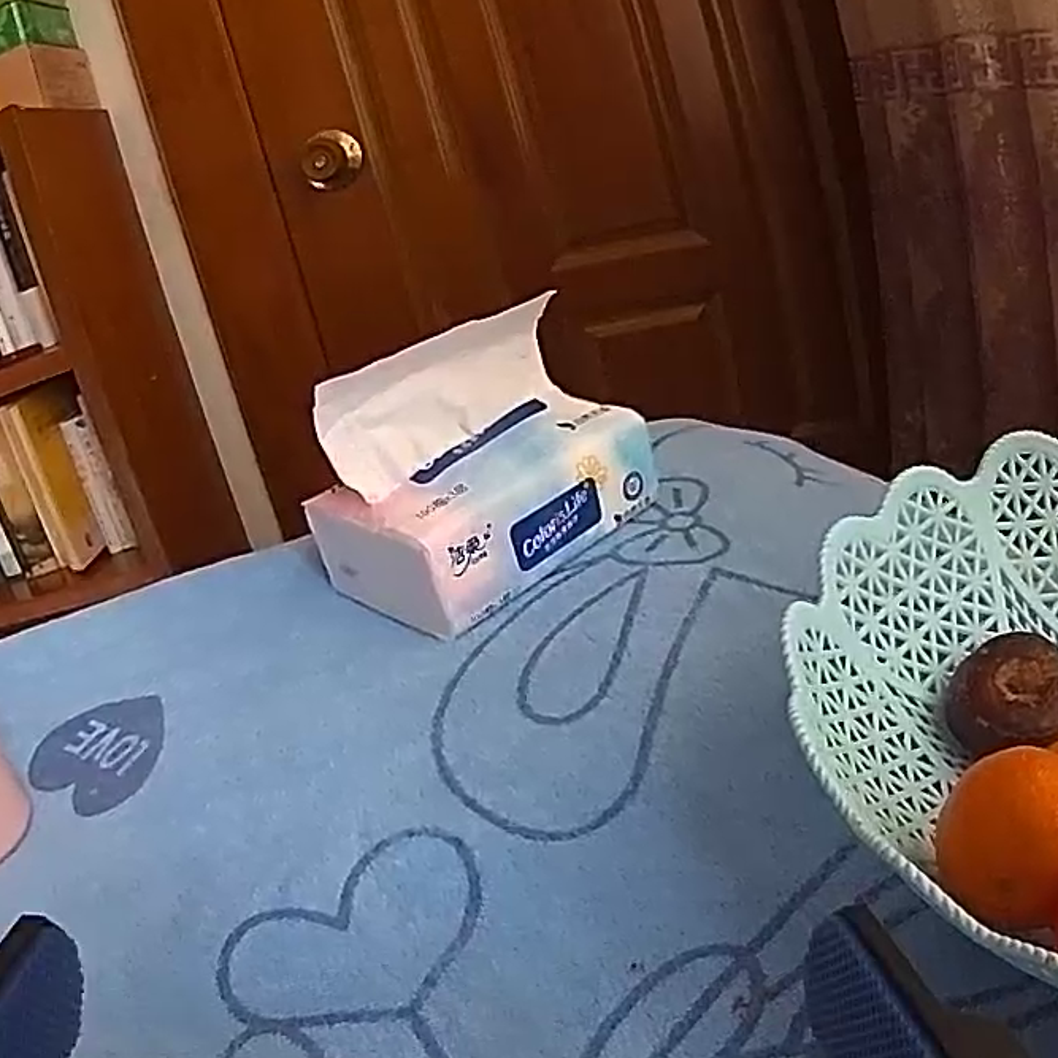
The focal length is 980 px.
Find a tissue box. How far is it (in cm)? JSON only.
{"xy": [527, 494], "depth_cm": 38.1}
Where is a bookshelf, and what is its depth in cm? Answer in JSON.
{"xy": [59, 165], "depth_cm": 88.6}
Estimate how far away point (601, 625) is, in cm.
35.1
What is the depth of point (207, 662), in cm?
41.5
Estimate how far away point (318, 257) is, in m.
1.09
